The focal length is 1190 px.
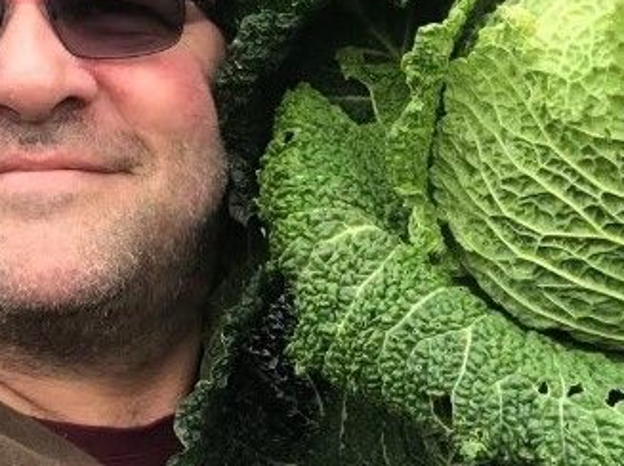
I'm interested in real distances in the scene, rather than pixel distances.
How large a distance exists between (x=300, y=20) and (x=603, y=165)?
480 mm

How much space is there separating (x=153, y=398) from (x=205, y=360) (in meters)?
0.20

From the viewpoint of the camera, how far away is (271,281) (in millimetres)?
1716

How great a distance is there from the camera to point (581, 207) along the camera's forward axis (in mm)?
1553

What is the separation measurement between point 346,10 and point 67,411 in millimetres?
753

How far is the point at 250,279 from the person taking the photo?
1.74 m

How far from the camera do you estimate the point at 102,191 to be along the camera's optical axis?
1.71 meters

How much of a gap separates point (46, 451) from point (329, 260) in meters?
0.50

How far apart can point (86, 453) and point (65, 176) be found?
0.41m

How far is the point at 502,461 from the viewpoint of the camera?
145cm

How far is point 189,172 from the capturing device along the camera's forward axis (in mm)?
1743

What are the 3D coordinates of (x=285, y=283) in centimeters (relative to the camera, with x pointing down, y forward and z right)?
(7, 173, -4)

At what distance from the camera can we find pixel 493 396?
1.44 meters

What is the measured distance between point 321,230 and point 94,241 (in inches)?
13.5

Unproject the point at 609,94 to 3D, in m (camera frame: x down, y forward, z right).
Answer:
(-0.18, 1.52, 0.37)

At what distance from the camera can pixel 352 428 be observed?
1.75m

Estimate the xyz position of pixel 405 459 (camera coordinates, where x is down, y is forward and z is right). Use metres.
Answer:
(0.32, 1.72, 0.13)

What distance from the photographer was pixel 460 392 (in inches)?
57.1
